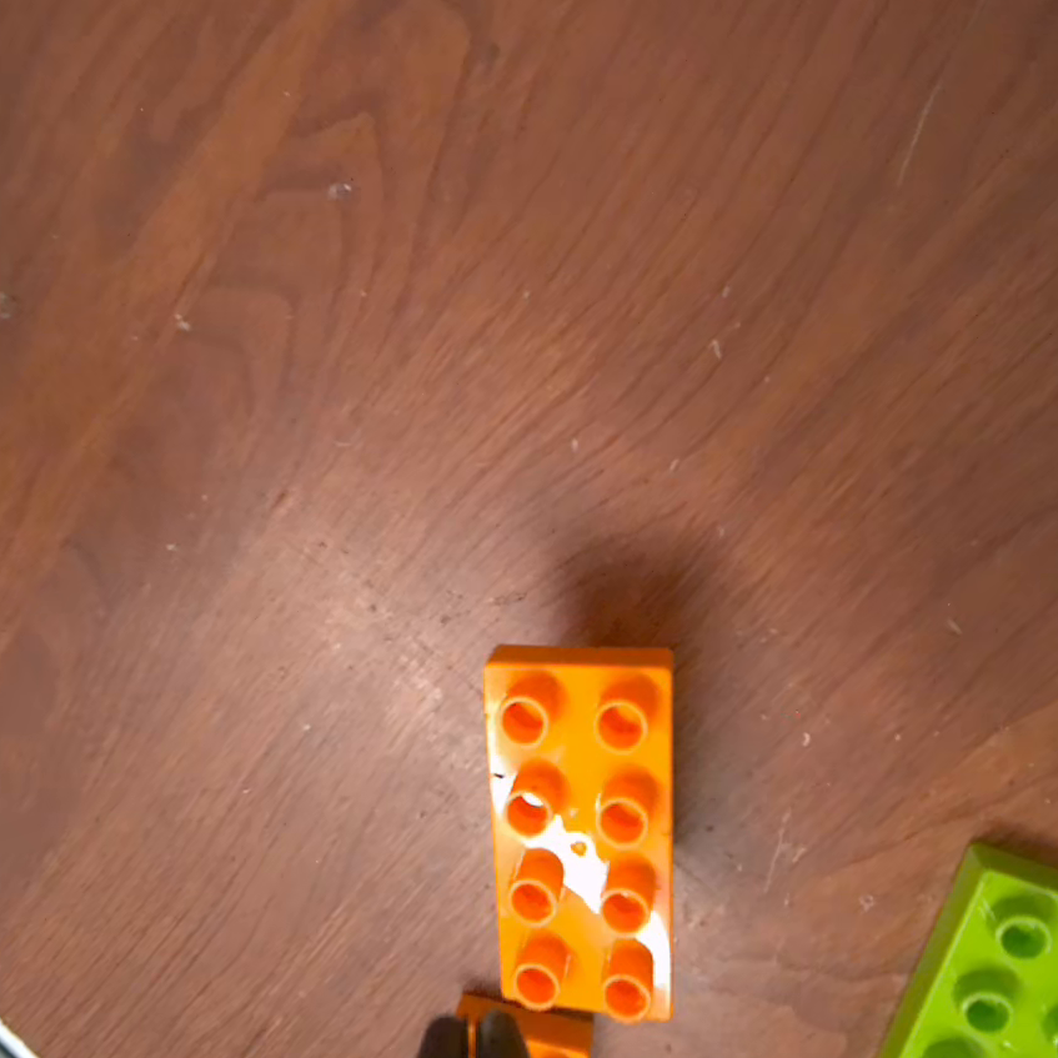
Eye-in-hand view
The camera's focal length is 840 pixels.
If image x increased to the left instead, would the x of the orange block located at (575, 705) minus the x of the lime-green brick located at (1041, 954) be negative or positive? positive
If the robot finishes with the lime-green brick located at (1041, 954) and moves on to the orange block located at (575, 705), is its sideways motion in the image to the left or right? left
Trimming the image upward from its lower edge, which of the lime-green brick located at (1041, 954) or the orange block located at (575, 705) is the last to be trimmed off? the orange block
